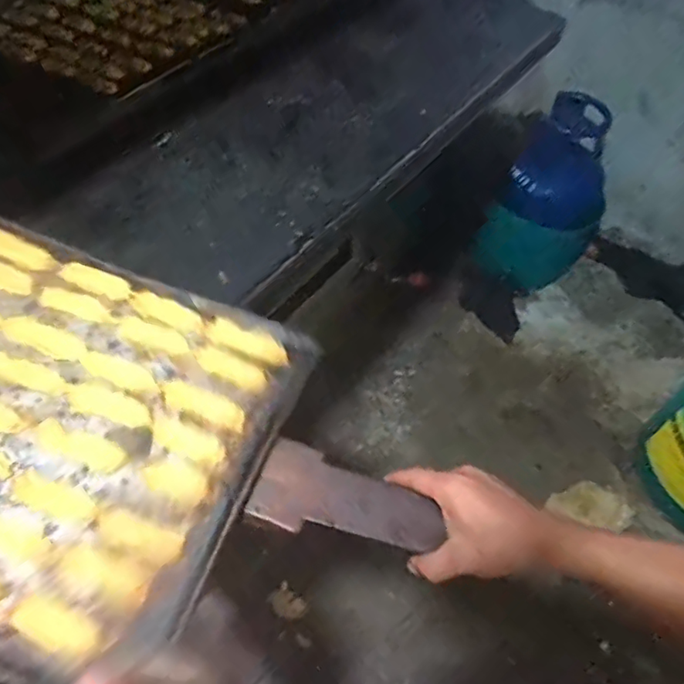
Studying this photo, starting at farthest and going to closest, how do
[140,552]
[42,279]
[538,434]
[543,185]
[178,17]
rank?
[543,185]
[538,434]
[178,17]
[42,279]
[140,552]

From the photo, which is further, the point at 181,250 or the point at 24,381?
the point at 181,250

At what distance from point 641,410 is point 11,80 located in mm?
1645

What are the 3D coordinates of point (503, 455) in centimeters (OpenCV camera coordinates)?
(45.0, 31.7, 156.4)

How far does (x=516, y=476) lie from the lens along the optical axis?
1578 millimetres

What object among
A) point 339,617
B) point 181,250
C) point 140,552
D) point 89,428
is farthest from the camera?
point 339,617

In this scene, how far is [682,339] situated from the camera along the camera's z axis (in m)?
1.658

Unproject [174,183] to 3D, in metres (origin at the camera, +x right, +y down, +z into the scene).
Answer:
(-0.206, -0.195, 0.689)

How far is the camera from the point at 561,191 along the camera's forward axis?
172.3 cm

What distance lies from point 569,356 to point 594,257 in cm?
39.1

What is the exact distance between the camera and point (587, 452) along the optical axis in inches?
57.52

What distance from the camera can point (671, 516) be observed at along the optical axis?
4.612 feet

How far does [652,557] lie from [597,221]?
1.568 m

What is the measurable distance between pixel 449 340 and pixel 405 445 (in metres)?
0.337

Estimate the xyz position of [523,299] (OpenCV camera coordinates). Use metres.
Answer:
(0.568, -0.132, 1.763)

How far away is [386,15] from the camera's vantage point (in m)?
1.178

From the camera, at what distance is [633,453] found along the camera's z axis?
4.835 feet

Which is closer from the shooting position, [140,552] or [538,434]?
[140,552]

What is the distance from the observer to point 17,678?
1.214ft

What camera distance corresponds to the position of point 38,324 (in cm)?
51.8

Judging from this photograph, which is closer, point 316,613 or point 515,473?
point 316,613

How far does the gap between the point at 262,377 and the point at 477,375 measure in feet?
3.756

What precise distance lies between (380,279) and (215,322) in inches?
43.16
